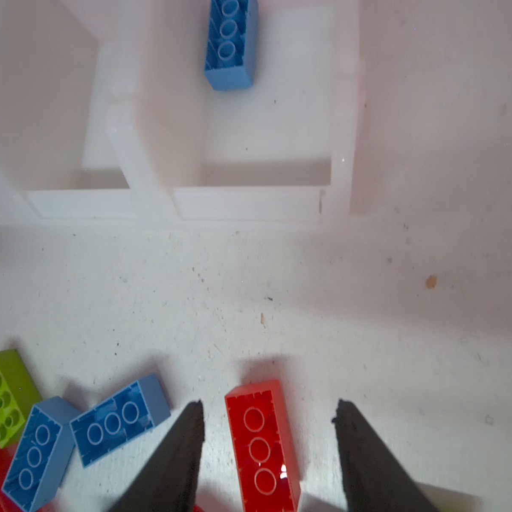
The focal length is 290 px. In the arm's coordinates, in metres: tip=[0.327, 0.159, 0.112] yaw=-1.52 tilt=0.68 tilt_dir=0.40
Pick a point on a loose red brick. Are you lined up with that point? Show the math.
Loose red brick: pixel (262, 447)
Going straight down, the gripper lands at: (304, 360)
Error right in the picture ≈ -0.023 m
Error up in the picture ≈ -0.045 m
Picture right, in the arm's axes = (cos(yaw), sin(yaw)) = (cos(-1.52), sin(-1.52)) = (0.051, -0.999)
Picture up, in the arm's axes = (-sin(yaw), cos(yaw)) = (0.999, 0.051)
Move = error right × picture right + error up × picture up = -0.023 × (0.051, -0.999) + (-0.045) × (0.999, 0.051) = (-0.046, 0.021) m
New position = tip + move = (0.327, 0.159) + (-0.046, 0.021) = (0.281, 0.180) m
Length of the move = √((-0.046)² + 0.021²) = 0.051 m
Lined up (within 0.02 m)? 0.051 ≥ 0.02, so no
